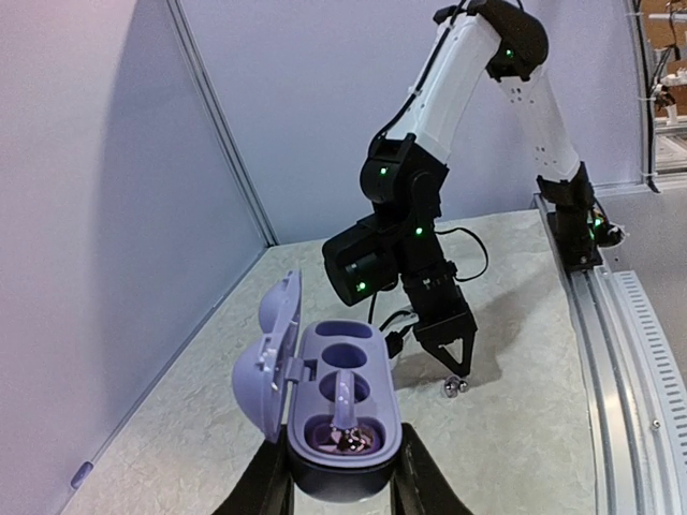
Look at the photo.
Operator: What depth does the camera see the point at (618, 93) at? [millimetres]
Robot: Approximately 573 mm.
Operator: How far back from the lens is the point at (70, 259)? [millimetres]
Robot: Around 525 mm.
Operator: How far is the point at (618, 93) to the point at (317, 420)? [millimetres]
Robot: It's about 864 mm.
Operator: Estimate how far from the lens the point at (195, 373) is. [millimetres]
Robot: Roughly 610 mm from the viewpoint.
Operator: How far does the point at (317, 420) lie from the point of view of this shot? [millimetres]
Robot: Estimated at 80 mm.
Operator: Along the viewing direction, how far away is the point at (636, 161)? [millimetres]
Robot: The depth is 629 mm.
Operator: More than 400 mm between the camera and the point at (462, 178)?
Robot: Yes
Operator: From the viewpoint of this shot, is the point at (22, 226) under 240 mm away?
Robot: No
